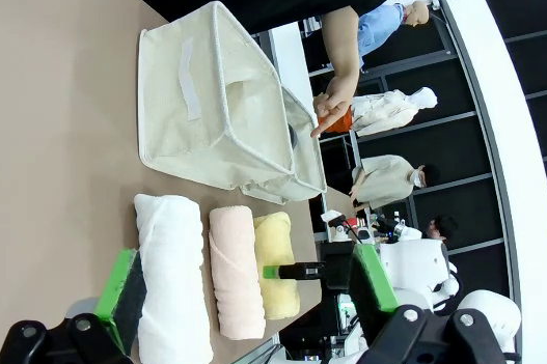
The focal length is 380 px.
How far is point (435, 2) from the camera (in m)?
3.86
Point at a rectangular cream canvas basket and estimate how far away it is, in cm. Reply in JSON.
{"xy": [211, 106], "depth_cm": 46.5}
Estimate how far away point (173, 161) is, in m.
0.50
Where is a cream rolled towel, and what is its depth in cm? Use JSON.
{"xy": [235, 272], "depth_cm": 55.3}
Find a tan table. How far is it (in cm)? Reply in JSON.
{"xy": [15, 156], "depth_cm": 30.7}
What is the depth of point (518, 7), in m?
3.40
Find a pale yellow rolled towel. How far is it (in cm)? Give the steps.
Location: (276, 245)
Edge pixels: (270, 214), (283, 319)
Apparent span = sqrt((283 - 270)^2 + (319 - 214)^2) = 106 px
Real span ≈ 20.9 cm
Depth = focal length * real span / apparent span = 380 * 20.9 / 106 = 74.9 cm
